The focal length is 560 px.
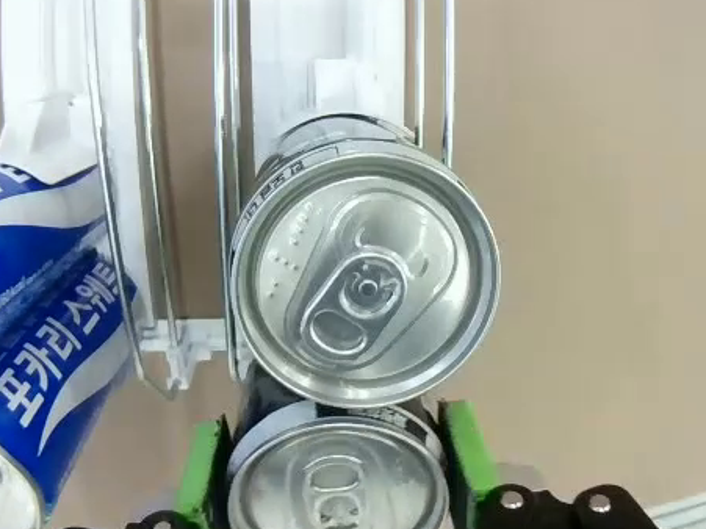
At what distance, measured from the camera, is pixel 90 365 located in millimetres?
180

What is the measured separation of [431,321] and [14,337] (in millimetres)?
133

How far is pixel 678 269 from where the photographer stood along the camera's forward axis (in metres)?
0.282

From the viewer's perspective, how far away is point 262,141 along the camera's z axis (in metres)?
0.236

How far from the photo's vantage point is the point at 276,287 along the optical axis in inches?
4.54

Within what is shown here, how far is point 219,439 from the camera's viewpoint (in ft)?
0.464

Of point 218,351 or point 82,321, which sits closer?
point 82,321

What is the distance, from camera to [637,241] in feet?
0.900

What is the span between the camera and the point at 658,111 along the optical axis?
0.830 ft

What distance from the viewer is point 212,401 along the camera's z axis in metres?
0.282

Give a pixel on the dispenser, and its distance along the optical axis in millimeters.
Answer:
[332, 17], 223 millimeters

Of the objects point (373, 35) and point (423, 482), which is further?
point (373, 35)

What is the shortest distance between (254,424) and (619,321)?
23.1cm

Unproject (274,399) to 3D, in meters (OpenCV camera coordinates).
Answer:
(-0.019, 0.034, 0.137)

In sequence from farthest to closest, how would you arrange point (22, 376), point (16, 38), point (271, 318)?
point (16, 38) > point (22, 376) > point (271, 318)

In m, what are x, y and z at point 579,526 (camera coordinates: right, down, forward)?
(0.047, 0.053, 0.101)

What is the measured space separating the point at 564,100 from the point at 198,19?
0.557 ft

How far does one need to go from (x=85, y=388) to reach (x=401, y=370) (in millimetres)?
114
